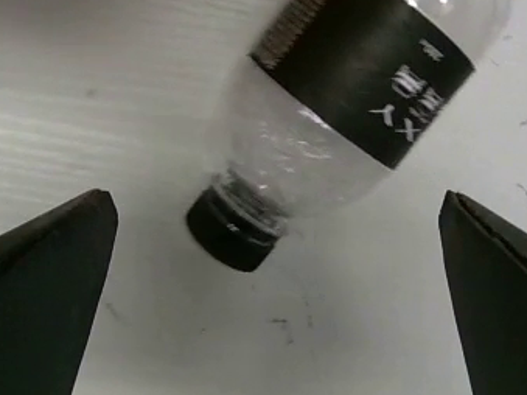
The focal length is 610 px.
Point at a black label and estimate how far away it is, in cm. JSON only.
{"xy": [352, 50], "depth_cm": 17.8}
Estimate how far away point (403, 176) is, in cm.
25.0
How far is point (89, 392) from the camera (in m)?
0.24
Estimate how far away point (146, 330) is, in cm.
23.8
